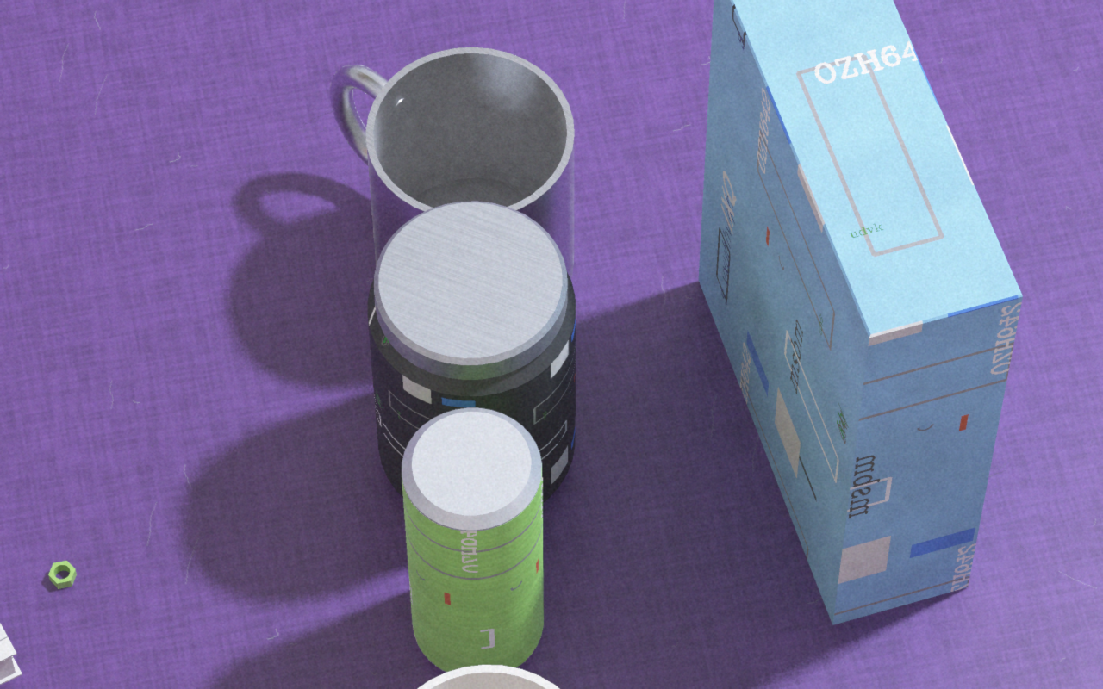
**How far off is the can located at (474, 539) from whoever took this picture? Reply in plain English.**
I'd say 4.8 ft.

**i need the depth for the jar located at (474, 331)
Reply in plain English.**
4.9 ft.

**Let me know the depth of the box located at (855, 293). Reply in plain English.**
Estimated at 4.6 ft.

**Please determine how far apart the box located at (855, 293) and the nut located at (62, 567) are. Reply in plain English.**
Straight line: 1.3 ft.

